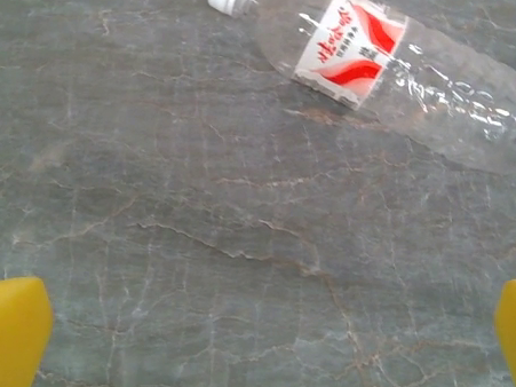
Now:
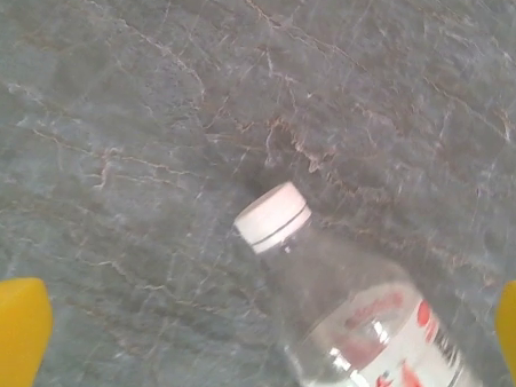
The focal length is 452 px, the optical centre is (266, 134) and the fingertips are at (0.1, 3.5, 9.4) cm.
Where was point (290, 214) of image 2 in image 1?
out of view
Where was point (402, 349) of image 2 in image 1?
out of view
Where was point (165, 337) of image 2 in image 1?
[201, 102]
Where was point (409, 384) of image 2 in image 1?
[359, 11]
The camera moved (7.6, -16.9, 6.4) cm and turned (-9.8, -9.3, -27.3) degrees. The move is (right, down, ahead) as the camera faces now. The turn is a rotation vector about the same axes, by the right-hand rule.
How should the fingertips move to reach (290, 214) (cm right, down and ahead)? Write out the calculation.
Same point in image 1: out of view, so can't triangulate
Depth ≈ 19.3 cm
Right of the camera = (x − centre x) × depth / focal length = (290 − 266) × 19.3 / 452 = 1.0 cm
Down from the camera = (y − centre y) × depth / focal length = (214 − 134) × 19.3 / 452 = 3.4 cm
Offset = (right, down, depth) − fingertips = (1.0, 3.4, 19.3) − (0.1, 3.5, 9.4) = (0.9, -0.1, 9.9) cm
Would closing now pinch that exact spot? no
